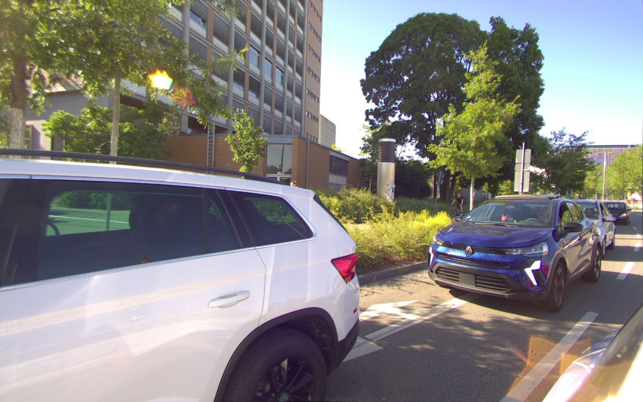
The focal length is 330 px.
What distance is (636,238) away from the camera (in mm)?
13948

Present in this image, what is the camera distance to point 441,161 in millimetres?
11659

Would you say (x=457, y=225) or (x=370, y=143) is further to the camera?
(x=370, y=143)

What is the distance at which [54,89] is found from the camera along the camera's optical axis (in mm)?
4106

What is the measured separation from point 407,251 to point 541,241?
3.34 m

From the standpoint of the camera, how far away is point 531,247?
14.3 feet

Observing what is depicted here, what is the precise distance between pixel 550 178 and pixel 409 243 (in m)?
16.2

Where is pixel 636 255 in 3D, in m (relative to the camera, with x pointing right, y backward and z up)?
(8.92, -9.31, -1.57)

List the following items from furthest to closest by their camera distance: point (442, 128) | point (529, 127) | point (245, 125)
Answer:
point (529, 127)
point (245, 125)
point (442, 128)

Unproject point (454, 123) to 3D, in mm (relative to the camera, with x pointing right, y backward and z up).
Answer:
(4432, -10729, 2282)

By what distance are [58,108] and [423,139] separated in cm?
3015

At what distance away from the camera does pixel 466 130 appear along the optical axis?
10685 millimetres

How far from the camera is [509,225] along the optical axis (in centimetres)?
509

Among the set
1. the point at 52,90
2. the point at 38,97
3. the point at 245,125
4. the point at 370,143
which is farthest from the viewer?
the point at 370,143

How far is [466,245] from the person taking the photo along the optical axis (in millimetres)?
4813

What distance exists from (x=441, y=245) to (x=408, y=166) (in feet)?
128

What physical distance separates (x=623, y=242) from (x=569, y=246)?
11131 mm

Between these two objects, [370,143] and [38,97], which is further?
[370,143]

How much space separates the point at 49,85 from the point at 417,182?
1603 inches

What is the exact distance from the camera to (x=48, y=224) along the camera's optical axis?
126 centimetres

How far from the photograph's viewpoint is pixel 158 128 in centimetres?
2095

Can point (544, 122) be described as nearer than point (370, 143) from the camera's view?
No

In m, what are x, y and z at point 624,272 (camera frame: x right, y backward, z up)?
(6.42, -6.95, -1.52)
